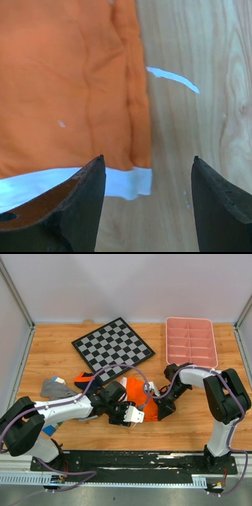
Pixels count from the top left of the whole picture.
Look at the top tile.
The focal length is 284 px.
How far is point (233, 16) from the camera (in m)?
0.15
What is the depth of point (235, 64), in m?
0.16
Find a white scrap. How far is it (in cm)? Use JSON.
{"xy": [173, 78], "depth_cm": 16.7}
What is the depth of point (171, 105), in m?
0.17
